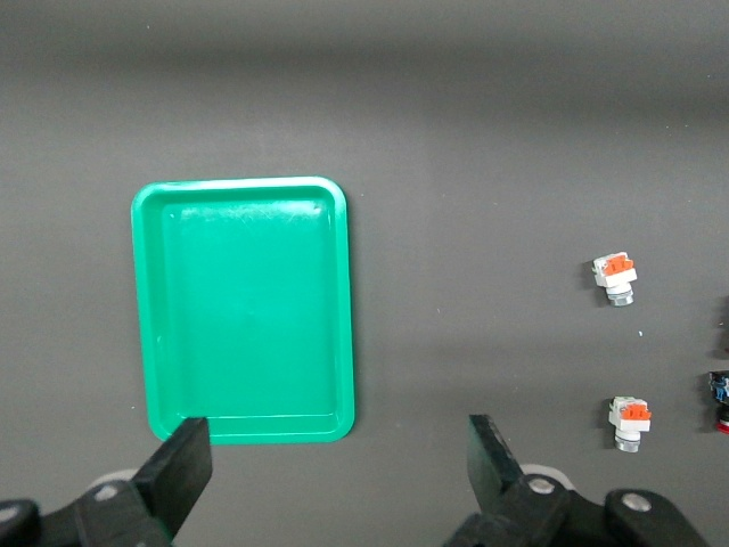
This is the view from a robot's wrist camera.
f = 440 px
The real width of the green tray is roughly 26.4 cm.
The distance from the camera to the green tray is 56.6 cm.
